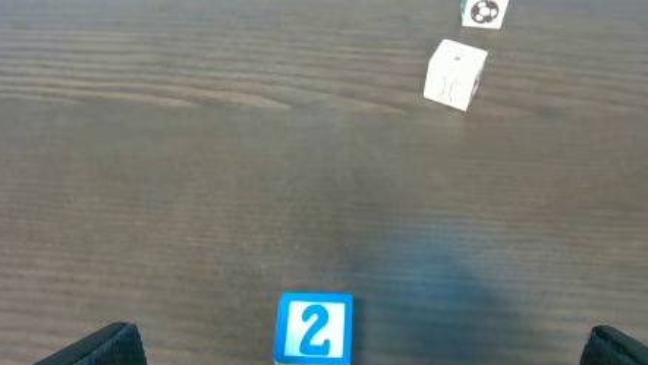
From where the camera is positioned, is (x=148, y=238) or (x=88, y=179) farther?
(x=88, y=179)

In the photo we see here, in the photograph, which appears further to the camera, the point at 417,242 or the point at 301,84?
the point at 301,84

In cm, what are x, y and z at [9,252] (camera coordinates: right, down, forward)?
(-15.8, 3.5, 25.0)

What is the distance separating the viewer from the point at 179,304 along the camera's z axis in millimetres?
229

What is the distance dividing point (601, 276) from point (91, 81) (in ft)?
1.102

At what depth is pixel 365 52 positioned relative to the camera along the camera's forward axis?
0.349 m

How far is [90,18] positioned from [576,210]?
37.5 cm

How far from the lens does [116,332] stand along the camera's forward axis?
9.1 cm

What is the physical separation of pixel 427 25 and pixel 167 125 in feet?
0.688

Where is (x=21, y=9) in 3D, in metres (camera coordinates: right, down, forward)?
(-0.238, -0.137, 0.391)

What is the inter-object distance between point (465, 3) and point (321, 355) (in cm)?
29.0

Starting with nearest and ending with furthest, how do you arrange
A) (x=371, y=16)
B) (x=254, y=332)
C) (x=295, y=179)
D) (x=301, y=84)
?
(x=254, y=332) → (x=295, y=179) → (x=301, y=84) → (x=371, y=16)

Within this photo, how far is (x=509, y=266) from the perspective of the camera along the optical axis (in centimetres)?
23.6

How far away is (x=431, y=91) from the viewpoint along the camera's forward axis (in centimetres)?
31.0

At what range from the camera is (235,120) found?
12.08 inches

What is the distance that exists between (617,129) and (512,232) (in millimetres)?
118

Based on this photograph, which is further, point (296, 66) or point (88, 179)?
point (296, 66)

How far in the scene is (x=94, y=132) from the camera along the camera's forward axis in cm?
30.3

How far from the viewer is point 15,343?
220 mm

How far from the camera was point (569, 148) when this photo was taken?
0.934 feet

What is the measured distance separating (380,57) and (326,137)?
89mm

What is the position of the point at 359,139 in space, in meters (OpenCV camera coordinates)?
(0.023, -0.026, 0.293)

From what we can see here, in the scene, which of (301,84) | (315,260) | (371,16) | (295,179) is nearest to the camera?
(315,260)
